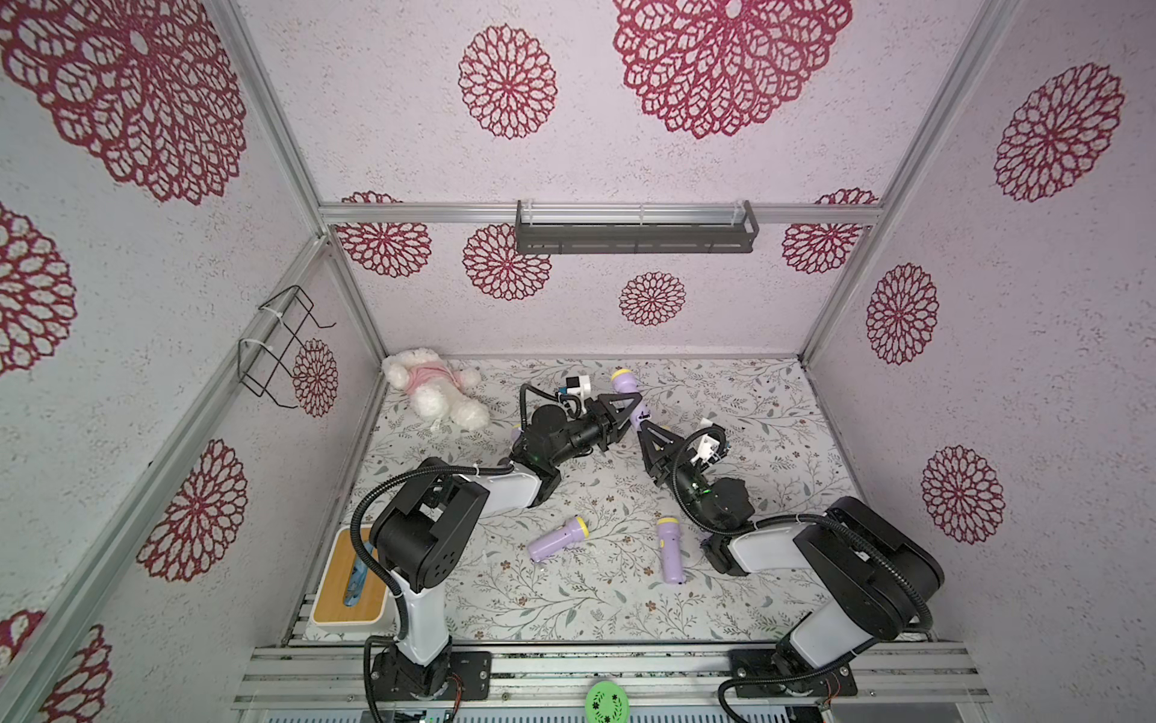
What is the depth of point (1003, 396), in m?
0.713
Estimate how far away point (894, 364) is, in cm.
95.4
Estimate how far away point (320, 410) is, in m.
0.989
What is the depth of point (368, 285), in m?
1.096
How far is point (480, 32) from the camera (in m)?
0.725
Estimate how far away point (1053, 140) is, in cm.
63.5
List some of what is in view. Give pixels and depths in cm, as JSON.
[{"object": "white plush teddy bear", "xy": [436, 391], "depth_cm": 93.2}, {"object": "purple flashlight", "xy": [576, 528], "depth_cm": 88.6}, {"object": "purple flashlight", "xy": [668, 528], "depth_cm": 88.9}, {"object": "aluminium base rail", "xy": [308, 674], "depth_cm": 77.2}, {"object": "green tape roll front", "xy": [605, 701], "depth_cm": 69.2}]
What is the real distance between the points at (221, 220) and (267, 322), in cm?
16.6
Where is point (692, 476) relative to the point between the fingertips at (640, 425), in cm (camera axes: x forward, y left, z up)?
-6.0, -7.6, -8.2
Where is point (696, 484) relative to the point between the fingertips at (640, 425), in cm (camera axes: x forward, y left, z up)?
-6.5, -8.1, -9.4
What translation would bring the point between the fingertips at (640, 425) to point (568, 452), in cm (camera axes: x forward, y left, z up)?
-3.1, 12.9, -4.6
